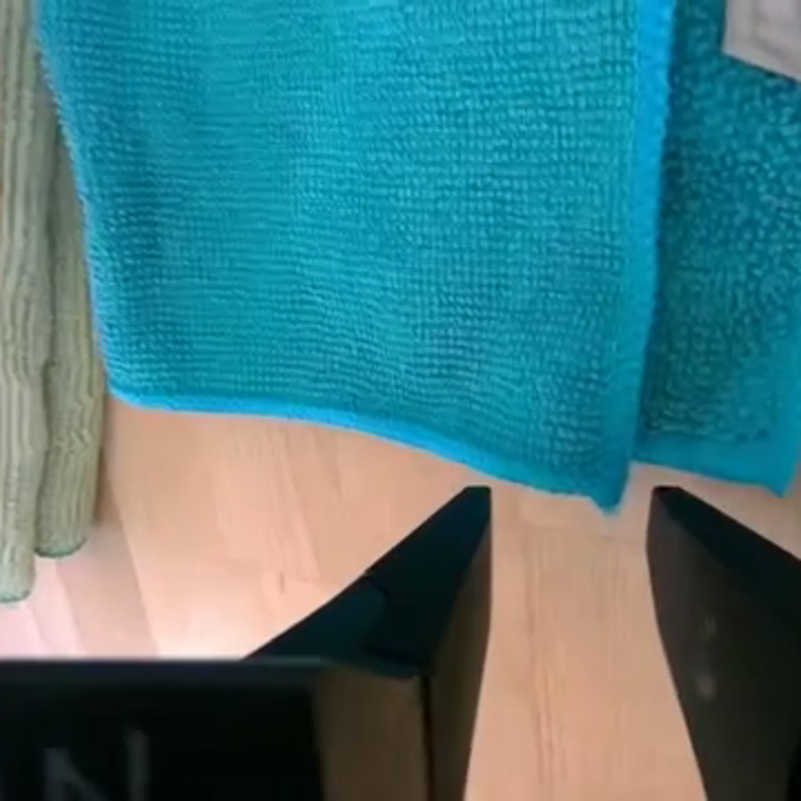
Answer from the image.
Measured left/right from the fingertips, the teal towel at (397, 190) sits 3 cm left.
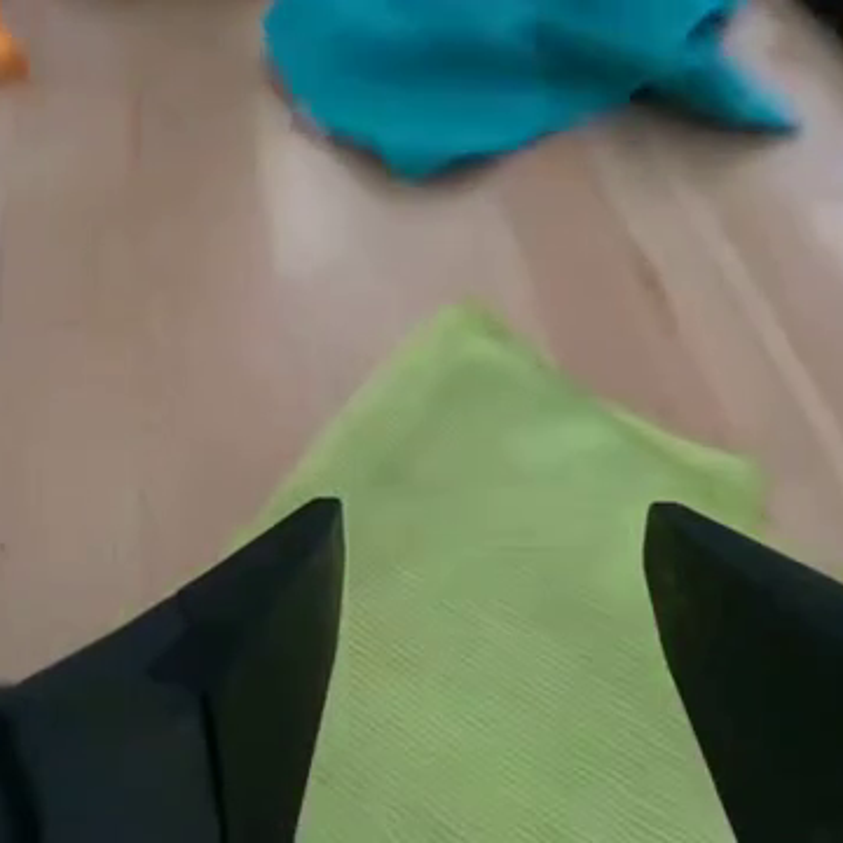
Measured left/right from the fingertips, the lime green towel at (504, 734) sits 1 cm right.
